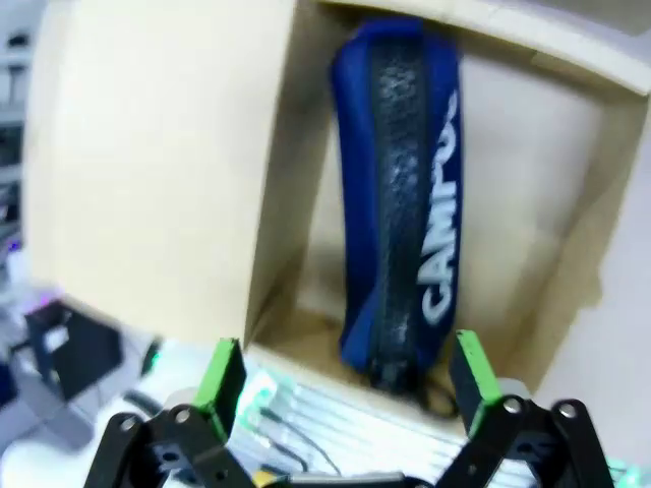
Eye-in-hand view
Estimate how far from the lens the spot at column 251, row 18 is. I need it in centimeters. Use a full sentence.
The spot at column 251, row 18 is at a depth of 16.2 cm.
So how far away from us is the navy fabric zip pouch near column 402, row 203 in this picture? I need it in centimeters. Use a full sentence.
The camera is separated from the navy fabric zip pouch near column 402, row 203 by 16.5 cm.
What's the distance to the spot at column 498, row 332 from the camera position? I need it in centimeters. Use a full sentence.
The spot at column 498, row 332 sits 25.9 cm from the camera.
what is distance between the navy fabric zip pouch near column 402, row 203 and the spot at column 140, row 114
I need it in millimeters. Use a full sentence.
Measured in 3D, the distance from the navy fabric zip pouch near column 402, row 203 to the spot at column 140, row 114 is 159 mm.
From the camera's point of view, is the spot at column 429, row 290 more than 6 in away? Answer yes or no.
Yes.
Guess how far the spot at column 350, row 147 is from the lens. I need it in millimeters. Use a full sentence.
The z-distance from the camera to the spot at column 350, row 147 is 175 mm.
